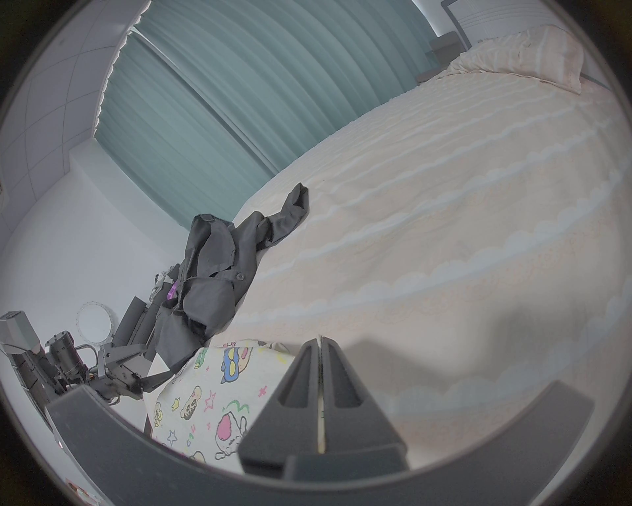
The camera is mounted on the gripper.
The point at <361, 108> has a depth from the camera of 1.00 m.
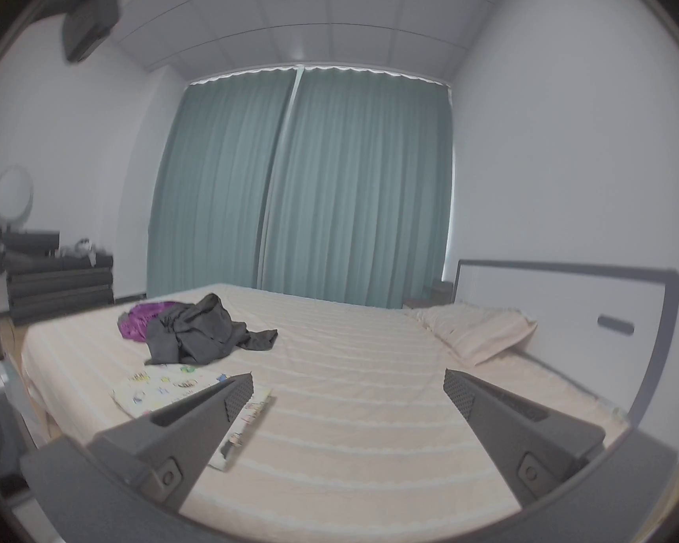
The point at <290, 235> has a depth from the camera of 1.86 m.
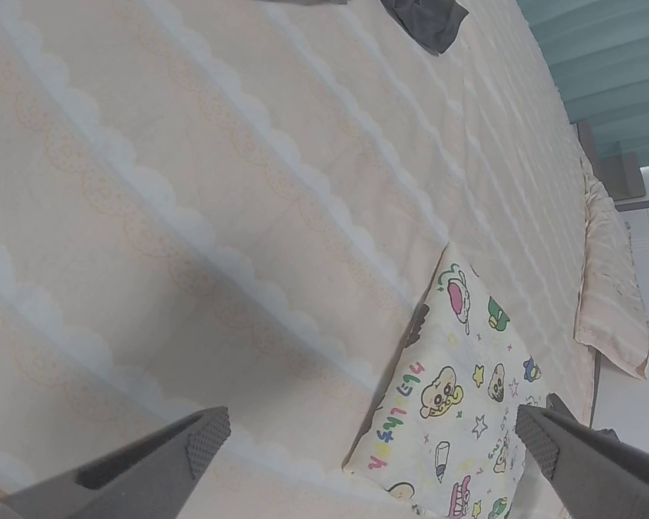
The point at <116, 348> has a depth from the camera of 0.13 m.
